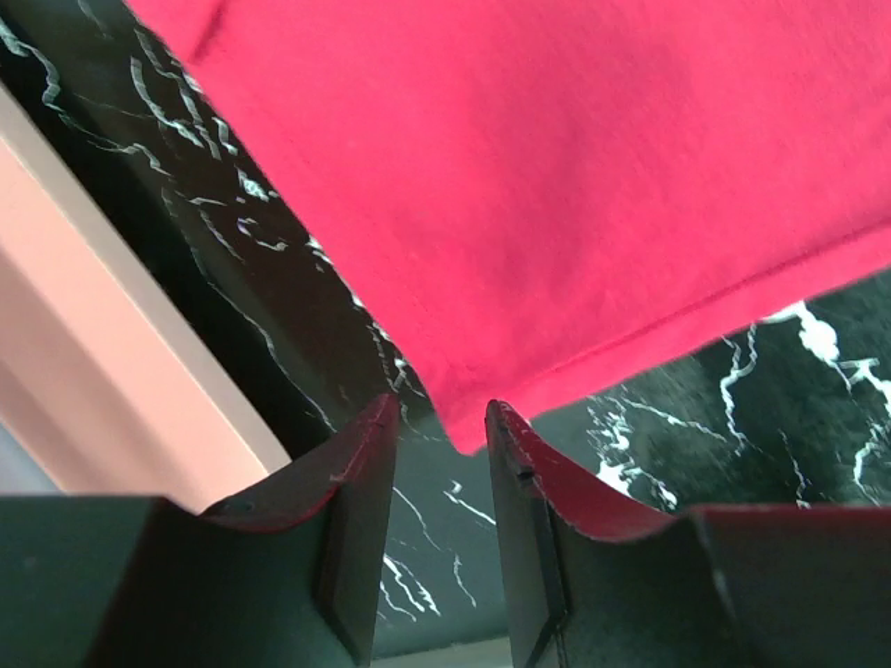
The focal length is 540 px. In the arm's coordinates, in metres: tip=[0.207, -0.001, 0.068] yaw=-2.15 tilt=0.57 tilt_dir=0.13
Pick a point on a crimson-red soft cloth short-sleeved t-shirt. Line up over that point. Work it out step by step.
Crimson-red soft cloth short-sleeved t-shirt: pixel (557, 209)
Going straight down, the gripper lands at: (501, 333)
Gap right in the image ≈ 0.016 m
Gap up in the image ≈ 0.045 m
Image right, in the arm's axes = (cos(yaw), sin(yaw)) = (cos(-2.15), sin(-2.15)) = (-0.547, -0.837)
Image up, in the arm's axes = (-sin(yaw), cos(yaw)) = (0.837, -0.547)
Move = gap right × image right + gap up × image up = 0.016 × (-0.547, -0.837) + 0.045 × (0.837, -0.547) = (0.029, -0.038) m
New position = tip + move = (0.207, -0.001) + (0.029, -0.038) = (0.236, -0.039) m
Length of the move = √(0.029² + (-0.038)²) = 0.048 m
Already lined up (within 0.02 m)? 0.048 ≥ 0.02, so no
